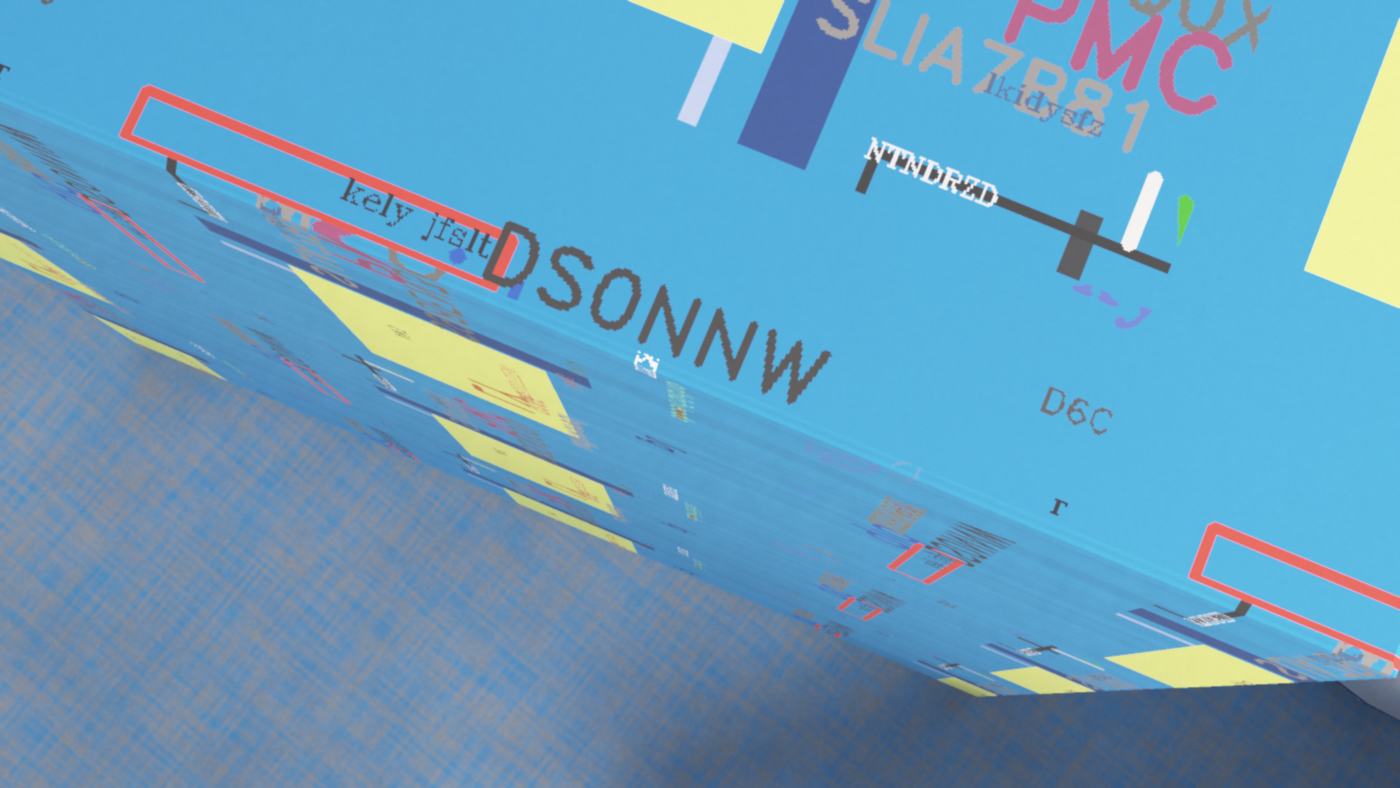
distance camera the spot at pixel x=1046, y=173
Close to 0.135 metres.
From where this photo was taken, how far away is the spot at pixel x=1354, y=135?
Somewhere near 0.135 metres.
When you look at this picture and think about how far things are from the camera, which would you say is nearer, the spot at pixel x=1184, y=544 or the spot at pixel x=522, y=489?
The spot at pixel x=1184, y=544 is closer.
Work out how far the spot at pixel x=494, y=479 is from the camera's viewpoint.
0.309 metres from the camera.
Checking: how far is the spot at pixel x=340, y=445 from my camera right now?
Estimated at 0.347 metres.
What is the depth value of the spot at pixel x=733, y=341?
I'd say 0.133 metres.
